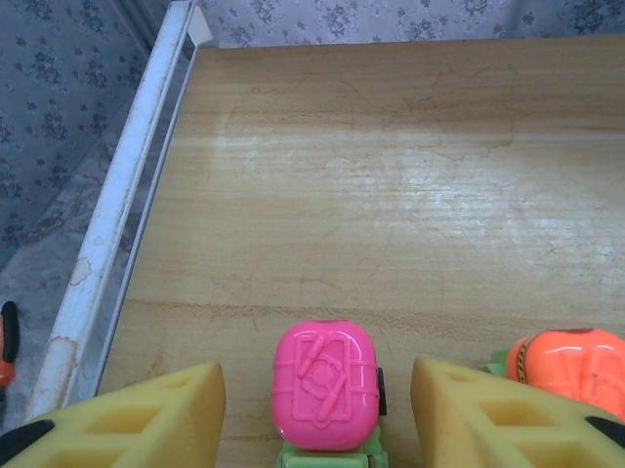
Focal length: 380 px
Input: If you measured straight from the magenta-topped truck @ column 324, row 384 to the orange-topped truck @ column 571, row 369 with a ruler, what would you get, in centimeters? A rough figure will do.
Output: 5 cm
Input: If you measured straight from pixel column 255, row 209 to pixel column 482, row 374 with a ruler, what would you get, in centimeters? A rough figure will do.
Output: 10 cm
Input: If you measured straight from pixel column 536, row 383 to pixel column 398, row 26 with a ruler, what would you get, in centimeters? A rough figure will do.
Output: 51 cm
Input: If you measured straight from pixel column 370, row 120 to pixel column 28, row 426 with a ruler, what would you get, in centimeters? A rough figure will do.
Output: 14 cm
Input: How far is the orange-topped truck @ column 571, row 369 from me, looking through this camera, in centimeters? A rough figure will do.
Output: 8 cm
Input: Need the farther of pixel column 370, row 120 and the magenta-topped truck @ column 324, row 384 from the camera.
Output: pixel column 370, row 120
